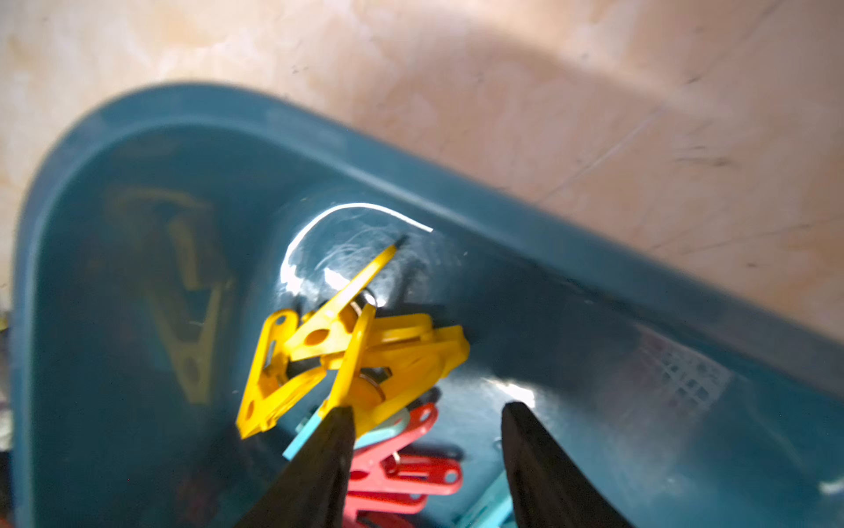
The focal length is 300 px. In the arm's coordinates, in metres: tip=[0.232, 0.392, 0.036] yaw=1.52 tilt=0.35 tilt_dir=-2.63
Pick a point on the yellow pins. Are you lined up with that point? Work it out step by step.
Yellow pins: at (347, 361)
Spot straight below the gripper: (435, 389)
Error right in the picture ≈ -0.025 m
Error up in the picture ≈ 0.021 m
Picture right, in the arm's axes = (cos(yaw), sin(yaw)) = (cos(1.52), sin(1.52)) = (0.051, 0.999)
Picture up, in the arm's axes = (-sin(yaw), cos(yaw)) = (-0.999, 0.051)
Move = error right · picture right + error up · picture up = -0.025 · (0.051, 0.999) + 0.021 · (-0.999, 0.051) = (-0.022, -0.024) m
New position = tip + move = (0.232, 0.392) + (-0.022, -0.024) = (0.210, 0.368) m
Distance to move = √((-0.022)² + (-0.024)²) = 0.033 m
Lined up (within 0.02 m)? 0.033 ≥ 0.02, so no
